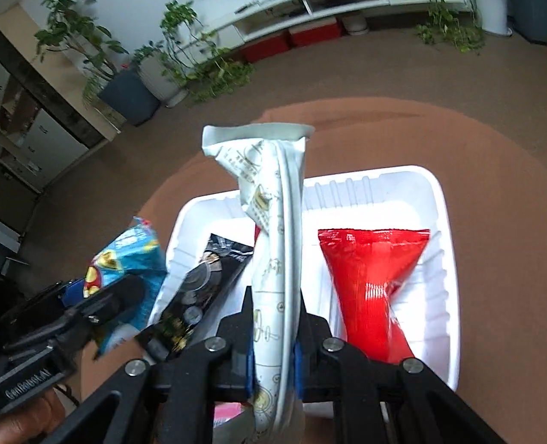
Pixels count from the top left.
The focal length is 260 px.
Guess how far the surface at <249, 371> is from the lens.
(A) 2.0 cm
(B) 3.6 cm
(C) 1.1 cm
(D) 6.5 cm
D
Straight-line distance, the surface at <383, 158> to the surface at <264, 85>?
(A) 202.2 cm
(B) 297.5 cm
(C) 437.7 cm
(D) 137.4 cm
D
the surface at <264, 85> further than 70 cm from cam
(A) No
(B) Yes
B
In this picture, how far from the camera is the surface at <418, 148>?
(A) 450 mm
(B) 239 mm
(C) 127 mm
B
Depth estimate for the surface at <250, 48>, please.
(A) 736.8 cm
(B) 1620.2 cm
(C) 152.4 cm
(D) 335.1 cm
C
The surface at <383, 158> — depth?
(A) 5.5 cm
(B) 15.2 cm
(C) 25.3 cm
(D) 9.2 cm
C
